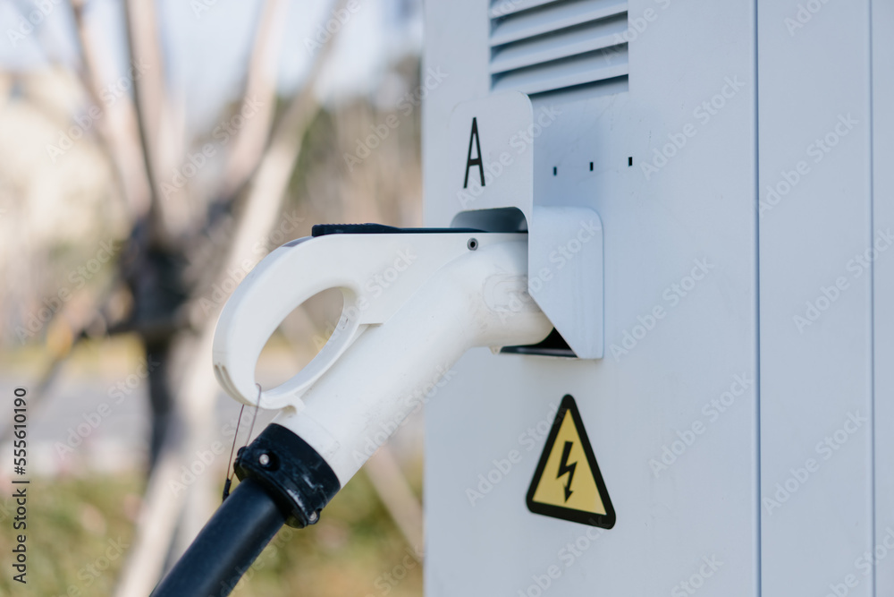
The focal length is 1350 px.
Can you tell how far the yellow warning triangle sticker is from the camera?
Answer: Roughly 955 millimeters.
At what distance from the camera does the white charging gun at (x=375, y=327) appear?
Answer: Roughly 857 millimeters.
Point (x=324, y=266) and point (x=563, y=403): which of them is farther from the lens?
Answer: Point (x=563, y=403).
